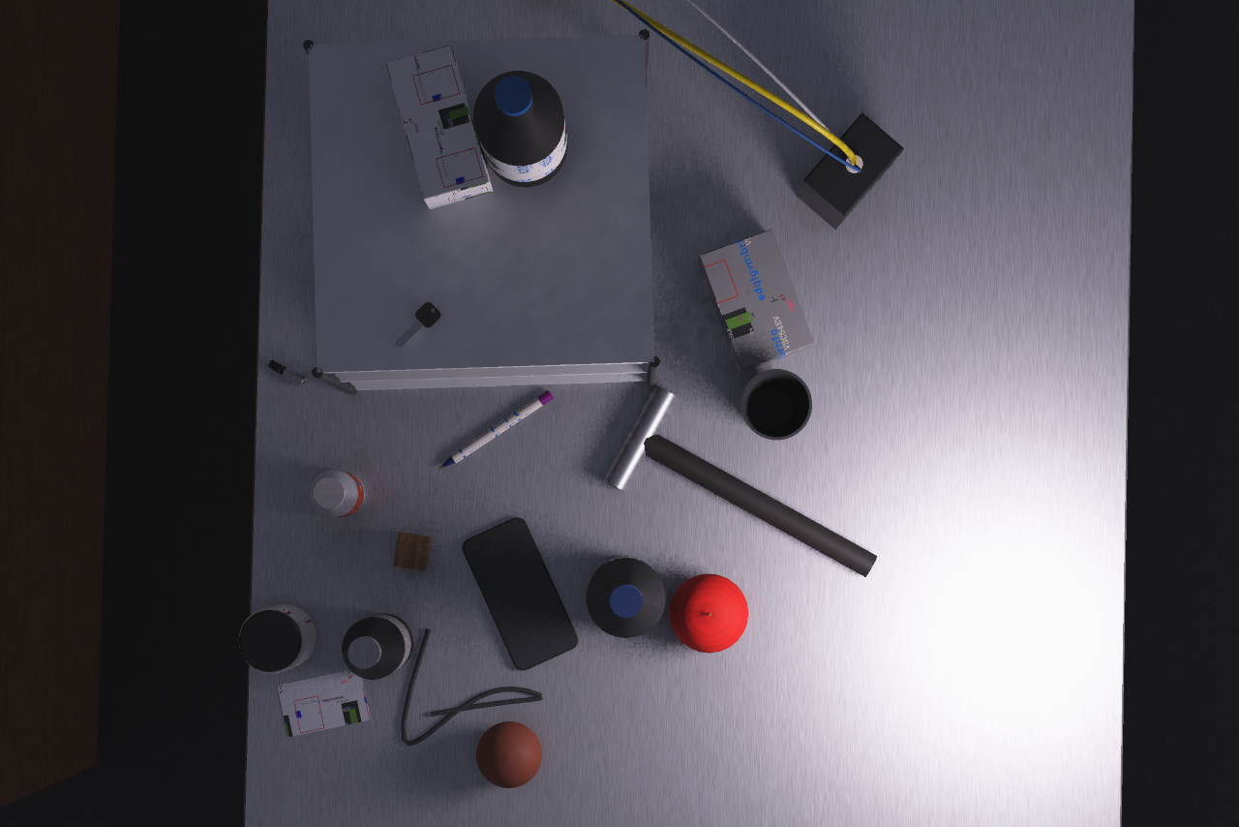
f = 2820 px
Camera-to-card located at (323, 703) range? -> 2.9m
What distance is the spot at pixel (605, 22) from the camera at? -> 2.9m
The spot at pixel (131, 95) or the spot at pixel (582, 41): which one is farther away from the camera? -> the spot at pixel (131, 95)
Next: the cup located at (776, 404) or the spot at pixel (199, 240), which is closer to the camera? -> the cup located at (776, 404)
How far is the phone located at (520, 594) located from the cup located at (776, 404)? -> 0.3m
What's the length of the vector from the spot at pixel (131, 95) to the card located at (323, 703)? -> 1.2m
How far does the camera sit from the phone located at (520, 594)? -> 2.9m
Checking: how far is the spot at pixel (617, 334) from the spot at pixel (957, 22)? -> 0.6m
